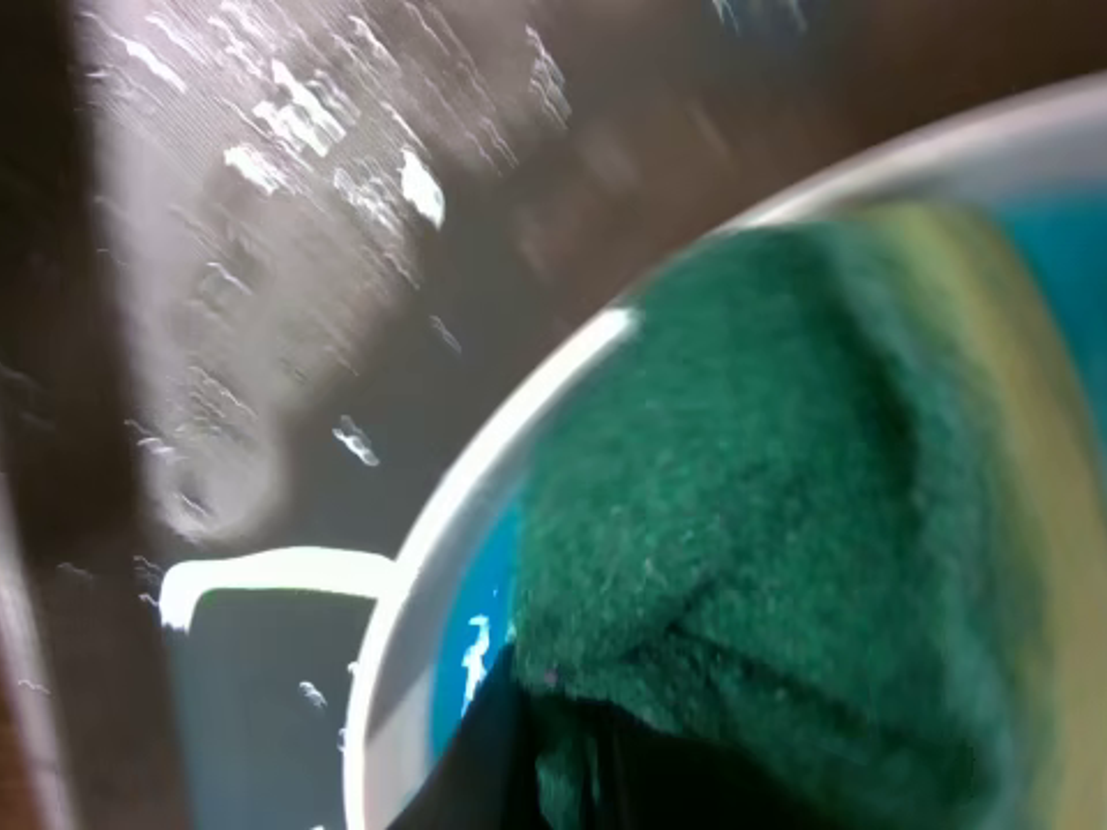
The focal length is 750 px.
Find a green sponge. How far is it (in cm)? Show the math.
Position in the image: (785, 572)
Edges: (524, 519), (1105, 516)
Apparent size = sqrt((1105 - 524)^2 + (519 - 516)^2) = 581 px
True size ≈ 7.1 cm
Depth = focal length * true size / apparent size = 750 * 7.1 / 581 = 9.2 cm
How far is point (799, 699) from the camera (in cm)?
8.8
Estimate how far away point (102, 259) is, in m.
0.097
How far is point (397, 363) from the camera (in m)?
0.098
